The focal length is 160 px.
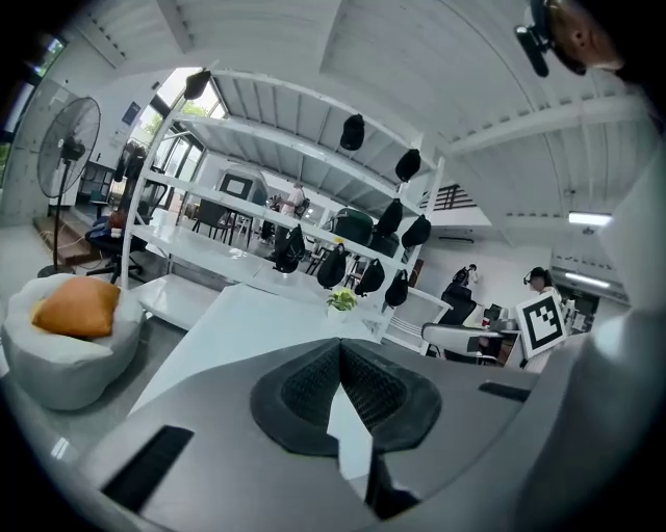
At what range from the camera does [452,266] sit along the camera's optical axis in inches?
154.80

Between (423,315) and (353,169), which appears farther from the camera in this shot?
(423,315)

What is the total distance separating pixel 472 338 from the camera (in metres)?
0.147

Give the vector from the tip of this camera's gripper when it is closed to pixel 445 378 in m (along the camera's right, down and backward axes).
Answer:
(0.040, -0.003, 0.059)

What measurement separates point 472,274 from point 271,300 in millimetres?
4467

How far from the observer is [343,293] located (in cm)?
66.3

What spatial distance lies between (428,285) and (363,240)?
4.372 meters

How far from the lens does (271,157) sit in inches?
39.31

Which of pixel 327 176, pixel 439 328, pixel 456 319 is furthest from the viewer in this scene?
pixel 456 319

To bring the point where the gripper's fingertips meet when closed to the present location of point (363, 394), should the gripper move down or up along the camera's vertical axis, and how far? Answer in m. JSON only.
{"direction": "down", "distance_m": 0.024}

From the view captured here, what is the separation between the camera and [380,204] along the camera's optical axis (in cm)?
119.7

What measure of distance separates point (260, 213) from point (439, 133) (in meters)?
2.360

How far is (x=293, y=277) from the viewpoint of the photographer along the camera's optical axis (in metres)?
1.139

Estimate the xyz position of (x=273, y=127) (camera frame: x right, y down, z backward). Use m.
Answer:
(-0.589, -1.279, -1.134)

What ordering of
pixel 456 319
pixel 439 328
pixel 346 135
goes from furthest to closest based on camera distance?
1. pixel 456 319
2. pixel 346 135
3. pixel 439 328

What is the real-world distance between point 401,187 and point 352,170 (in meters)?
0.973

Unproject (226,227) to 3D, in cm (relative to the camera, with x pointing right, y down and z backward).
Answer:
(-164.8, -55.1, -204.7)

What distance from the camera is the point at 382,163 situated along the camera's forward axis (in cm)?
125.9

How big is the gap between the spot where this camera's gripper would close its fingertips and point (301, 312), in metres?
0.581

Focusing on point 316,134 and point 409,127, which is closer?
point 316,134

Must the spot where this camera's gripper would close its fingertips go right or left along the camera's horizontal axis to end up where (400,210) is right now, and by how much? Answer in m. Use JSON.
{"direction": "right", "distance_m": 0.382}

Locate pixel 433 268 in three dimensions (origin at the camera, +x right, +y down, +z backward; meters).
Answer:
(3.047, 0.157, -4.475)

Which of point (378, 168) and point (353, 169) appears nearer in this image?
point (353, 169)

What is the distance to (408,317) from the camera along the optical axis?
1173mm

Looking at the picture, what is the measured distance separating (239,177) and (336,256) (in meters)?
0.823

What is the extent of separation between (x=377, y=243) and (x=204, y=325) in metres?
1.129

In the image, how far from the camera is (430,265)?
4.602 m
